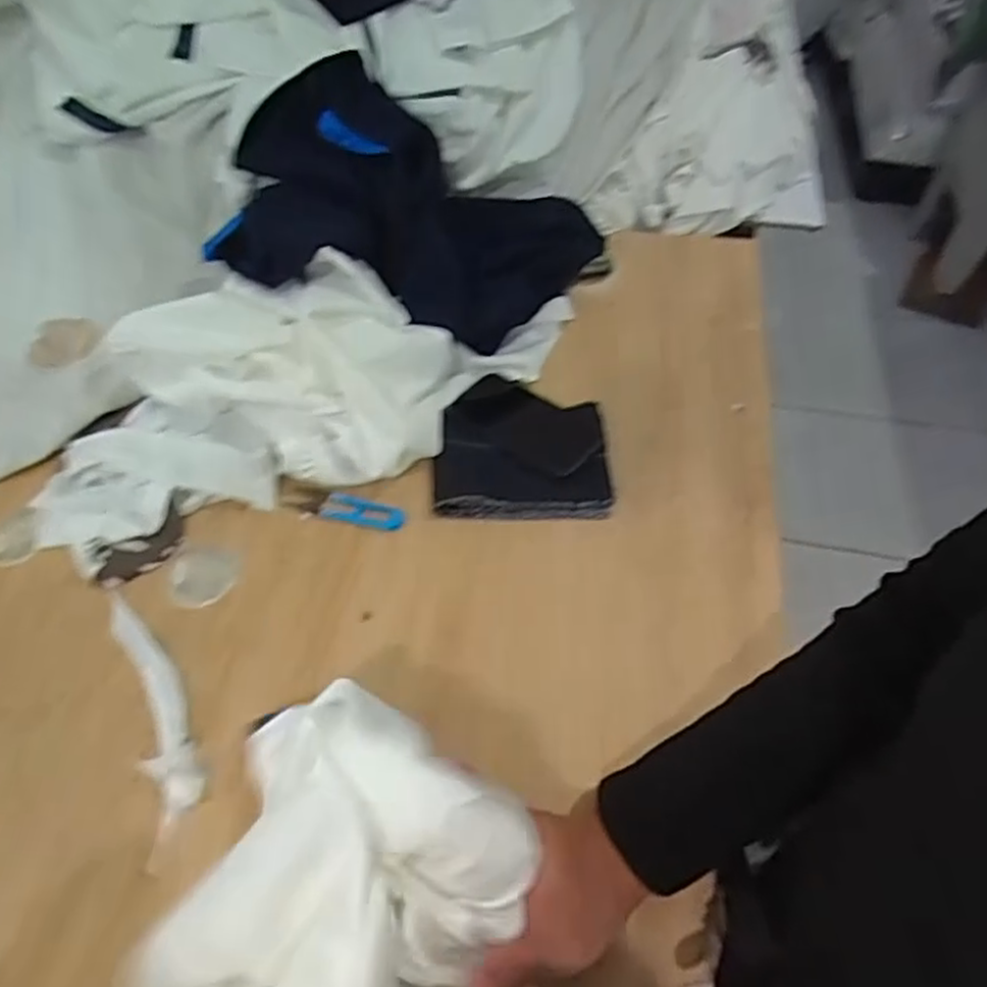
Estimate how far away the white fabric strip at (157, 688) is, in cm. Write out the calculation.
Edges: (123, 597), (174, 813)
Real size ≈ 17.8 cm
Apparent size = sqrt((174 - 123)^2 + (813 - 597)^2) = 222 px
Focal length ≈ 740 px
Depth = focal length * real size / apparent size = 740 * 17.8 / 222 = 59.3 cm
